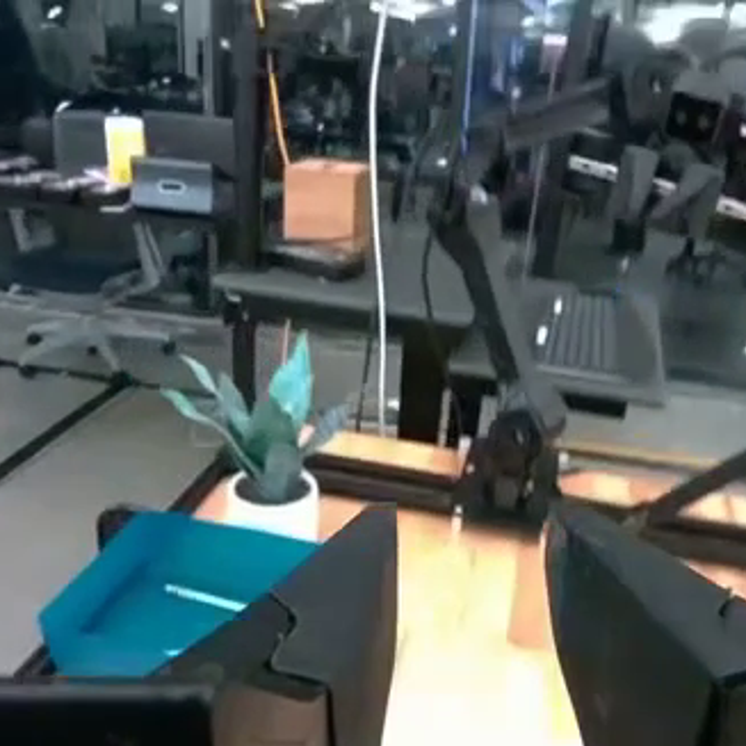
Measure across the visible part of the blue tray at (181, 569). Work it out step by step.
Physical span ≈ 20.9 cm
Edge pixels: (54, 665), (236, 527)
Span in the image = √((236 - 54)² + (665 - 527)²) = 228 px
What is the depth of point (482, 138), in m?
0.77
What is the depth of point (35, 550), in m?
2.12
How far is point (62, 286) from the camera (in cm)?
327.9
